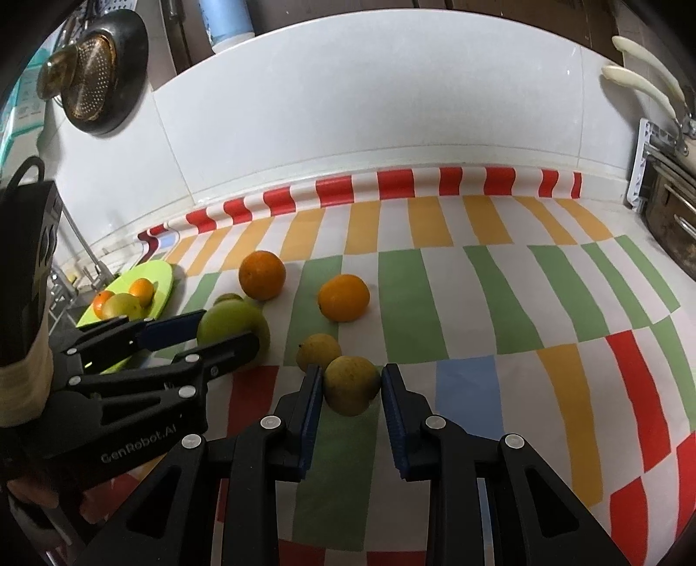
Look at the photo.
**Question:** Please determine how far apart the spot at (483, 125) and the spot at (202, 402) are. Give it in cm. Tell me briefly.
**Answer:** Close to 37.5 cm.

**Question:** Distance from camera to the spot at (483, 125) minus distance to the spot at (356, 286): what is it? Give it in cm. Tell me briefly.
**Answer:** 7.1 cm.

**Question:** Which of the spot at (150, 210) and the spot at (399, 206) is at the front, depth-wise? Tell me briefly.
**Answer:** The spot at (399, 206), it seems.

